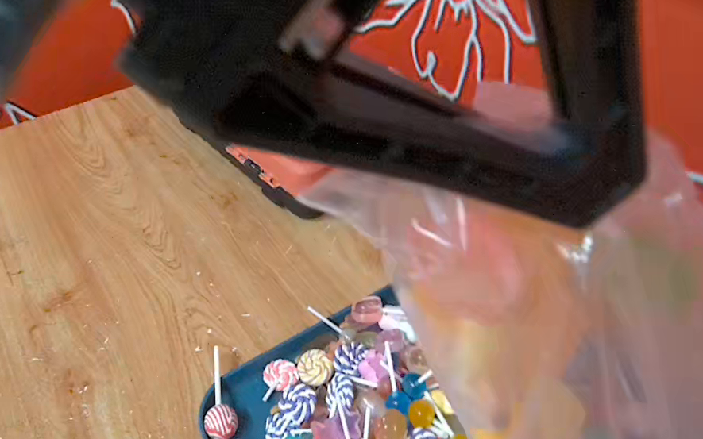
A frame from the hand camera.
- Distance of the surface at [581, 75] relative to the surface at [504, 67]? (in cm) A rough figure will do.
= 50
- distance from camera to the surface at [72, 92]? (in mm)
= 701
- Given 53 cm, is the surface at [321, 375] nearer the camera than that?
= yes
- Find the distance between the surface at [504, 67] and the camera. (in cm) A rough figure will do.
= 58
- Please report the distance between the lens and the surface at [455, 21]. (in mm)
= 609
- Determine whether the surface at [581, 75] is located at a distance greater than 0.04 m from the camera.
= yes
